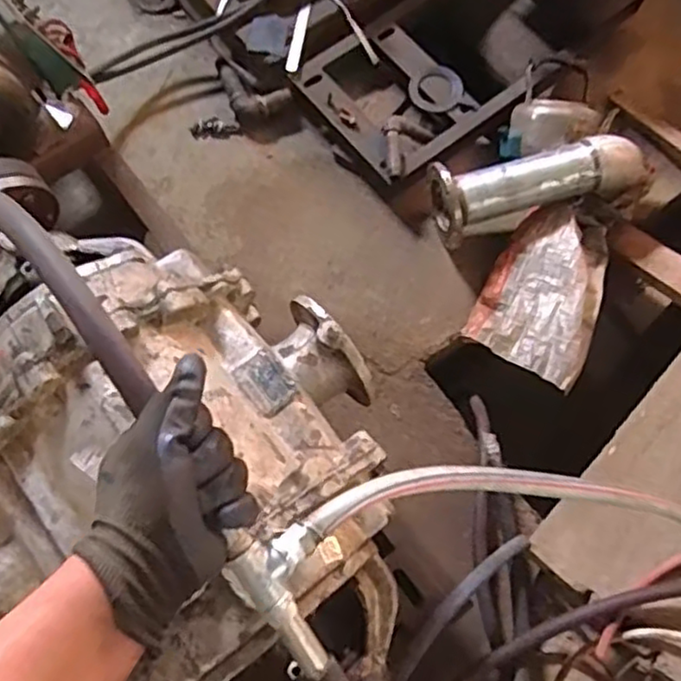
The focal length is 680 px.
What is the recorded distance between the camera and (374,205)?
1.634 m

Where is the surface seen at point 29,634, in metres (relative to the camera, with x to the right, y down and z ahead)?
(-0.162, 0.153, 0.354)

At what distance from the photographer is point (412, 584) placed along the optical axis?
125.2 cm

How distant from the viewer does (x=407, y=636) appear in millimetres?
1179

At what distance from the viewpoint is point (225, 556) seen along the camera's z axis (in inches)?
17.56

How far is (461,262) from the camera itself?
163.3 cm

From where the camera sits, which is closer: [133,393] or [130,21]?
[133,393]

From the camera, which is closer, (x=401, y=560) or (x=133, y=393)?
(x=133, y=393)

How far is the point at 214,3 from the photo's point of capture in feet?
5.543

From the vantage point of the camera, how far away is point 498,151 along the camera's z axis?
1.664 meters

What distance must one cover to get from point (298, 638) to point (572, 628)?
95.8 centimetres

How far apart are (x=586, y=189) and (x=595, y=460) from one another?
599 mm

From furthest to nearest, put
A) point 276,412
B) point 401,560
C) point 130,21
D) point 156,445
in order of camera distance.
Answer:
point 130,21, point 401,560, point 276,412, point 156,445

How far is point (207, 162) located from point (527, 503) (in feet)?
3.522

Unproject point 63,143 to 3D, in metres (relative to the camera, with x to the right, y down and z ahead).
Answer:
(-0.590, -0.419, 1.449)

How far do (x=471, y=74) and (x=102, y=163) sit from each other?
995 millimetres

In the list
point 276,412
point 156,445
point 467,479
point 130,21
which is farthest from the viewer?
point 130,21

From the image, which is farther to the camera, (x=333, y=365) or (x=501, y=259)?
(x=501, y=259)

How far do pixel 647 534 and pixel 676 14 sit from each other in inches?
50.24

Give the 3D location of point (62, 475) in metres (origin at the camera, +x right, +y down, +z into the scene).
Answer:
(-0.356, 0.173, 0.871)

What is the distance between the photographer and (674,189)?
167.5 centimetres

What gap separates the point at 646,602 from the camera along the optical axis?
122.1 centimetres

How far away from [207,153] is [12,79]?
54.6 cm
